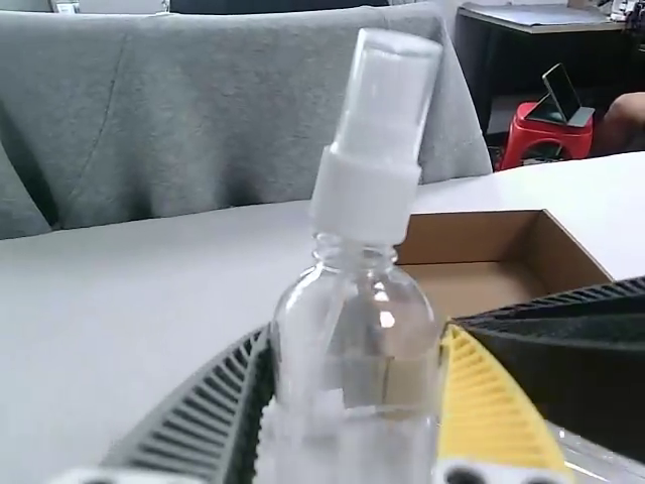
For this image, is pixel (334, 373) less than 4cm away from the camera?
no
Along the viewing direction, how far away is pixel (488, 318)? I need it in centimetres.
14.5cm
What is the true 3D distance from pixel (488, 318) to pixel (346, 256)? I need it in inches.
2.6in
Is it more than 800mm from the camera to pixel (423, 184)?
no
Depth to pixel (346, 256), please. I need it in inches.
4.1in
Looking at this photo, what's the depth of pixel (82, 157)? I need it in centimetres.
42.8cm
